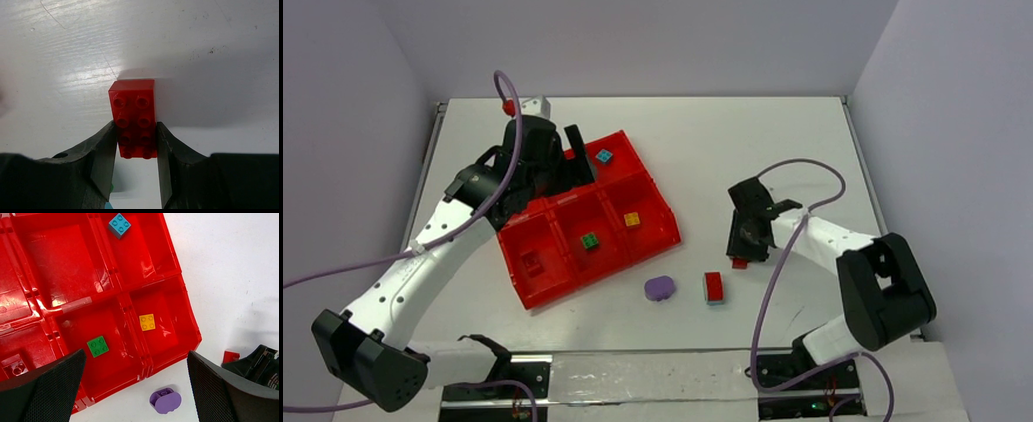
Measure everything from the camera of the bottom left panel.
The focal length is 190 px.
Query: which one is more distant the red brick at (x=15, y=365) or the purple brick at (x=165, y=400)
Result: the purple brick
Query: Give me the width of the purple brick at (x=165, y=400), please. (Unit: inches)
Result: 2.5 in
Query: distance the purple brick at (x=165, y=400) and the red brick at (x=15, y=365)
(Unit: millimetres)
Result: 286 mm
